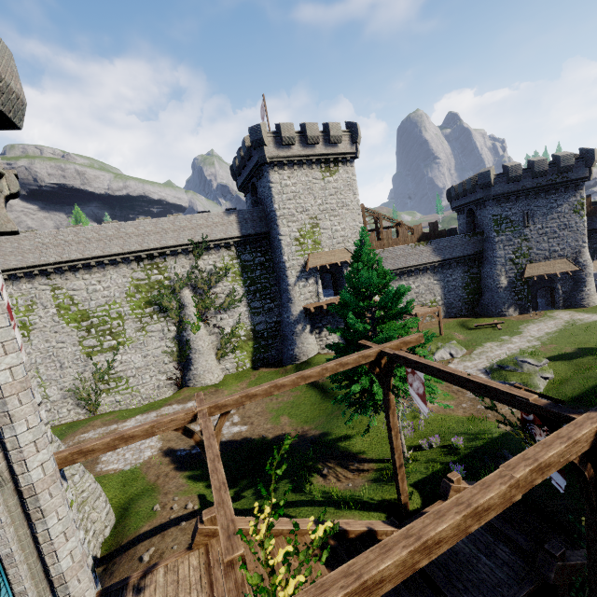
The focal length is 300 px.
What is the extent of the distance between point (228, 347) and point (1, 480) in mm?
25367

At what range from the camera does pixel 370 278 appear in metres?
12.6

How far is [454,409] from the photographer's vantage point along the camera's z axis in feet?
61.2

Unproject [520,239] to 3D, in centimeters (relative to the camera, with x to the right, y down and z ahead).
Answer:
(2565, -686, 3456)

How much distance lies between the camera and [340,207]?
31062 mm

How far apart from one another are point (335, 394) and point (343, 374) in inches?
413

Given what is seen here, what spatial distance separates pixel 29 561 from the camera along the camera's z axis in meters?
5.36

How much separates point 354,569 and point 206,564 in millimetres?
5002

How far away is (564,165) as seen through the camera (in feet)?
105

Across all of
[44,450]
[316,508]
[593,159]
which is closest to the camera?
[44,450]

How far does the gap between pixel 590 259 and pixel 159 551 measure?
4688cm

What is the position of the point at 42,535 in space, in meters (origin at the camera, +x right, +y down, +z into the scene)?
(-4.86, 4.50, 5.66)

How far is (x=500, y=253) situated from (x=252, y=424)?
33549 millimetres

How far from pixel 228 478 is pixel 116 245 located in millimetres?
21002

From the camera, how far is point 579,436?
475cm

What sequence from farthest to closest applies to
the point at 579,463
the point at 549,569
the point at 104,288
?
the point at 104,288
the point at 549,569
the point at 579,463

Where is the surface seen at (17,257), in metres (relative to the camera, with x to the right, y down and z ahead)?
(-22.08, -3.19, 23.44)

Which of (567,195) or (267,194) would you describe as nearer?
(267,194)

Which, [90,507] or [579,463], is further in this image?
[90,507]

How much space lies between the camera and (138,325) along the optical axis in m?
27.4

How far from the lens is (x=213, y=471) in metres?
5.46

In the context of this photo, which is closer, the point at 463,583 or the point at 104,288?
the point at 463,583

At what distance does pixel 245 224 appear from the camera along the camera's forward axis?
2998 centimetres
